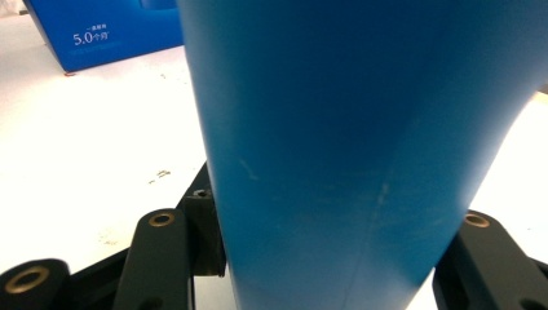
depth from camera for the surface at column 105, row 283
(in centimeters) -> 7 cm from the camera.
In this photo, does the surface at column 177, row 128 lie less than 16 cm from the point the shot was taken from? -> No.
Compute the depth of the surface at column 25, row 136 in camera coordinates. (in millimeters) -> Close to 217 mm.
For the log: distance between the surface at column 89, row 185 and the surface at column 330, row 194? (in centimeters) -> About 19 cm apart.
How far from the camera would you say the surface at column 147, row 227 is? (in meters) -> Maybe 0.07 m.
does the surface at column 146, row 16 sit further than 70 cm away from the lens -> No.
